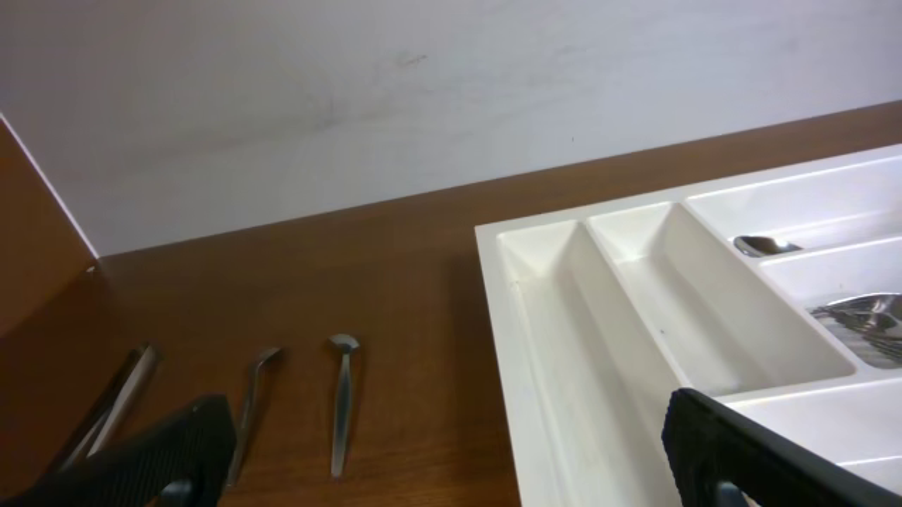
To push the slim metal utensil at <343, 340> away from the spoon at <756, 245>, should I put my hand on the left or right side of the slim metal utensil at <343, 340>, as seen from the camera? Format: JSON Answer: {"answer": "right"}
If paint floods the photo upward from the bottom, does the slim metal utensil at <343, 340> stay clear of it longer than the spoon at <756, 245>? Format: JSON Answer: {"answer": "no"}
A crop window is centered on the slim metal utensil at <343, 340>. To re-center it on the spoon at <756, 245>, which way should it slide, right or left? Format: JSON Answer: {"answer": "right"}
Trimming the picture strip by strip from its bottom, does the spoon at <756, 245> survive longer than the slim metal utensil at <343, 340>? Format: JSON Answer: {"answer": "yes"}
